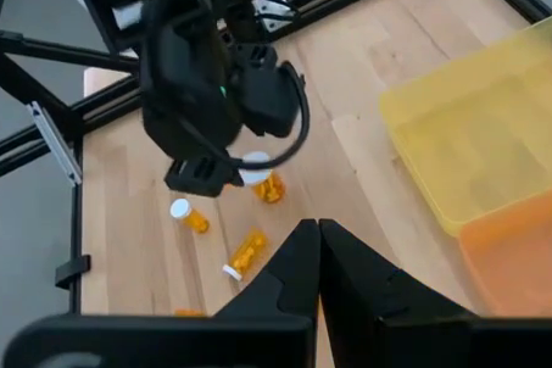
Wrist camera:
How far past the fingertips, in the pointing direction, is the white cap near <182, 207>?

34.7 cm.

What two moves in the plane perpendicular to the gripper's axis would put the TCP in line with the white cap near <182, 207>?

13.0 cm left / 16.6 cm down.

